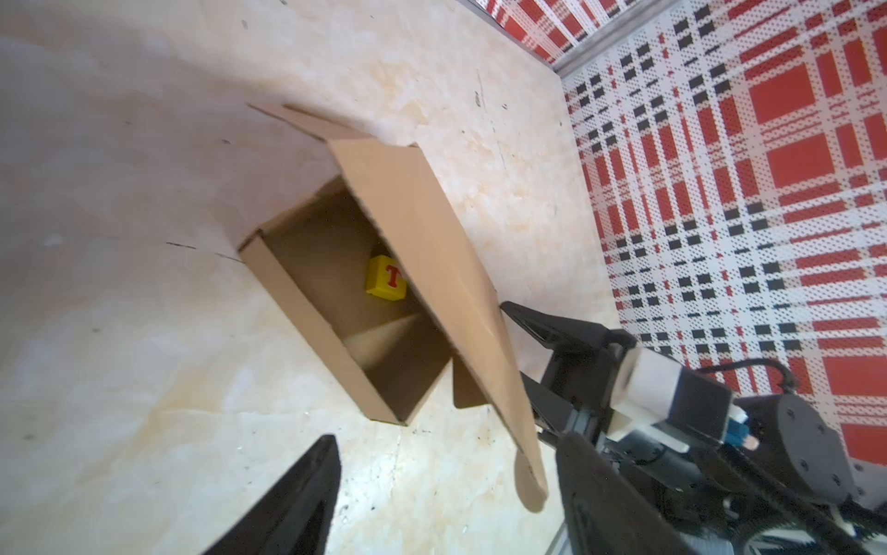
left or right: which way must the yellow cube seen at (386, 284) be moved to line up with the gripper? Answer: right
Relative to the cardboard seen at (386, 345), is the gripper on the left side? Answer: nope
Would the gripper fingertips overshoot the yellow cube seen at (386, 284) given a forward move of 32 centimetres? Answer: yep
